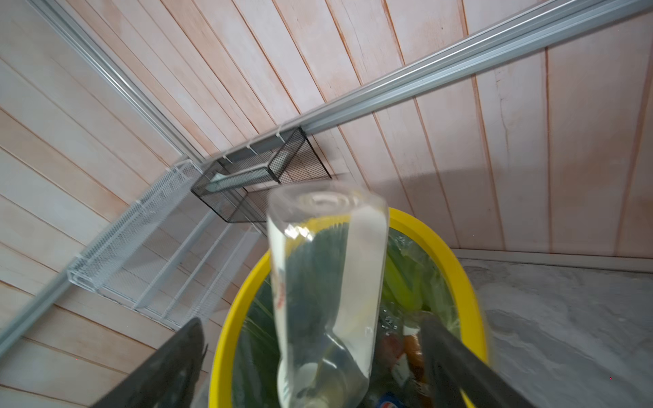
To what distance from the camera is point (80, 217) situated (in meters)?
0.53

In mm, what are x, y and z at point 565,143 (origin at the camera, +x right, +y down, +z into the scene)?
(340, -71, 303)

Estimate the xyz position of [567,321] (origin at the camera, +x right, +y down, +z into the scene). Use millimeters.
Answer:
(383, 168, 339)

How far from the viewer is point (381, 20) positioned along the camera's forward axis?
297 millimetres

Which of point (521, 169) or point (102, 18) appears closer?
point (521, 169)

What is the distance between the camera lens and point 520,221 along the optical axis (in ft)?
1.34

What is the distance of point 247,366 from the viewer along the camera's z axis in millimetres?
273

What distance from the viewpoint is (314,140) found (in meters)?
0.49

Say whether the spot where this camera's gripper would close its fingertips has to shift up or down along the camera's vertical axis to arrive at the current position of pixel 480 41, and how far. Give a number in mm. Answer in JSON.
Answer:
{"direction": "up", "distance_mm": 206}

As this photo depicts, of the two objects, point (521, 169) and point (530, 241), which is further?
point (530, 241)

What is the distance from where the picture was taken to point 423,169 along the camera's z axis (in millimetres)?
427

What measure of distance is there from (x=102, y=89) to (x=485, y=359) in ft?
2.75

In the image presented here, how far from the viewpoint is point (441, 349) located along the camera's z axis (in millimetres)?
79

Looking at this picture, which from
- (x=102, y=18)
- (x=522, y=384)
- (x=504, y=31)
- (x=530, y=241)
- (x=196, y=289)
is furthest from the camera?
(x=196, y=289)

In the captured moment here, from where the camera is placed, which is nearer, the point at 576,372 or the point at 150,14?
the point at 576,372

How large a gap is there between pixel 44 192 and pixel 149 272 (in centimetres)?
27.4

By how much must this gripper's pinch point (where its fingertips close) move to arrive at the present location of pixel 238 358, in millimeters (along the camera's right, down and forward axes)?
(-85, 127, 178)

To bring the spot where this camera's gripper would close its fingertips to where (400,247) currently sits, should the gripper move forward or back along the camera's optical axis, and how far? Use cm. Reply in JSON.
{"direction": "forward", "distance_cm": 16.1}

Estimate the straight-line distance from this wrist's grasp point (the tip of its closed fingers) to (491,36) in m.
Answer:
0.31

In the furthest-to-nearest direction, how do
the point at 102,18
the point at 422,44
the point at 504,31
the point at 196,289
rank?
the point at 196,289
the point at 102,18
the point at 422,44
the point at 504,31

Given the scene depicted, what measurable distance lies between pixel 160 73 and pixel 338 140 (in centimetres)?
45.6

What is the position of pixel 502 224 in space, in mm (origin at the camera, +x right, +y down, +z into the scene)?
(362, 42, 429)

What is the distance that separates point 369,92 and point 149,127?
2.026 ft

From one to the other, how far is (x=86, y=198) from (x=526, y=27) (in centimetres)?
82.0

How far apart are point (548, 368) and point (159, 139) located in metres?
0.92

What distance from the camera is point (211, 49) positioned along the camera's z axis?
441 millimetres

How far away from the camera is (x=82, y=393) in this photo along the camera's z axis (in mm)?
519
